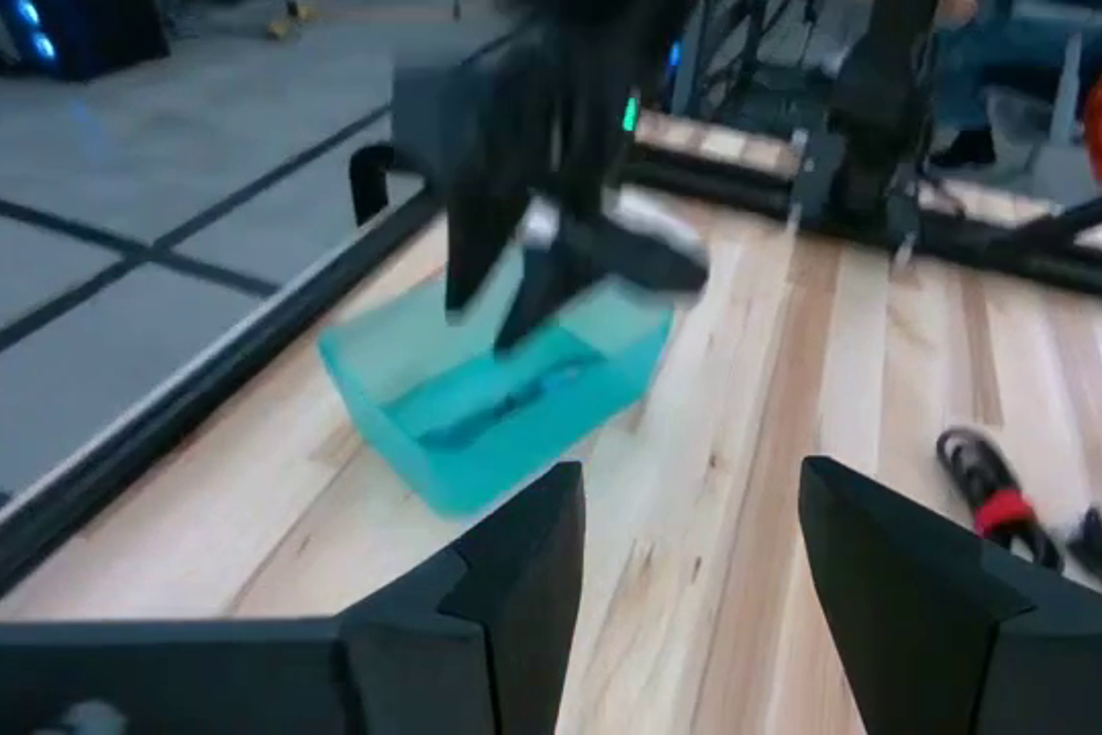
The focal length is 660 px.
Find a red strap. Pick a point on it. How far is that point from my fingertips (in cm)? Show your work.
Where the fingertips would meet: at (692, 489), depth ≈ 11.0 cm
Red strap: at (1007, 509), depth ≈ 37.9 cm
Forward = object depth - fingertip depth = 37.9 - 11.0 = 26.9 cm
Right of the fingertips ≈ 20.7 cm
Down from the fingertips ≈ 5.9 cm
Total distance = √(forward² + right² + down²) = √(26.9² + 20.7² + 5.9²) = 34.5 cm
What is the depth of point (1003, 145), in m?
2.30
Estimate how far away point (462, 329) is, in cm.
44.4
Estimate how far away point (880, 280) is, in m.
0.59
